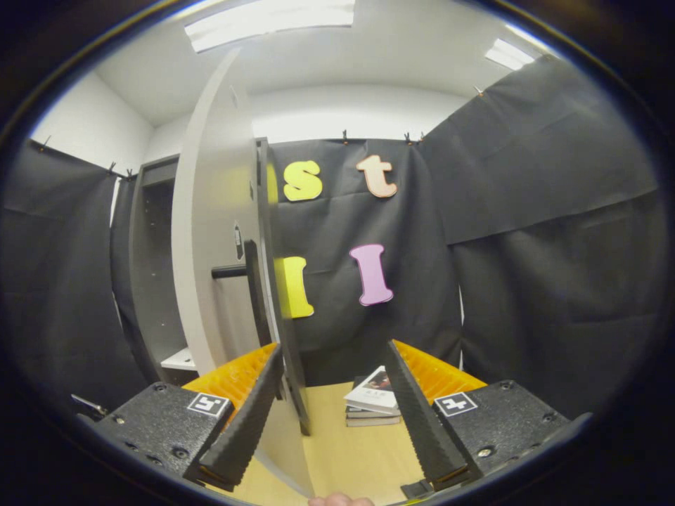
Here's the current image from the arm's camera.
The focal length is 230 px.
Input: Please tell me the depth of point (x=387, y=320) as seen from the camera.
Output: 281 millimetres.
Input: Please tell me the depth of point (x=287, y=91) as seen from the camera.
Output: 319 millimetres.
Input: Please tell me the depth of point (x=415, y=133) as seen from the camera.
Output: 324 millimetres.
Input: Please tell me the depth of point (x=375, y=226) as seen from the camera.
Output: 299 millimetres.
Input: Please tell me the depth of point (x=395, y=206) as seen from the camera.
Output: 300 millimetres.
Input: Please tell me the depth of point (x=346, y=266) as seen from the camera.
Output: 289 millimetres.
